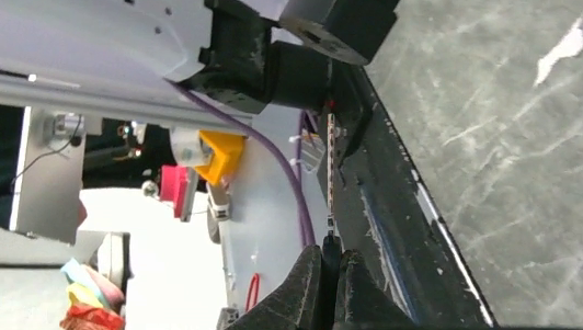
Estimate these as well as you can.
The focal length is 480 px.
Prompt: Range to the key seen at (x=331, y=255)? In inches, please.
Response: I'd estimate 5.2 in.

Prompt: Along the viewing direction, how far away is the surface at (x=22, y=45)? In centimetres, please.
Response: I'd say 75.2 cm.

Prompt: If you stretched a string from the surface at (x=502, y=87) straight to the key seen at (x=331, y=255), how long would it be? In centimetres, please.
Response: That's roughly 18.4 cm.

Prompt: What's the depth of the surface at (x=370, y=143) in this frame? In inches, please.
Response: It's about 16.1 in away.

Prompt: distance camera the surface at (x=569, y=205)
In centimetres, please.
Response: It's 20.8 cm away.

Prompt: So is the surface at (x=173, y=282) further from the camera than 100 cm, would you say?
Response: Yes

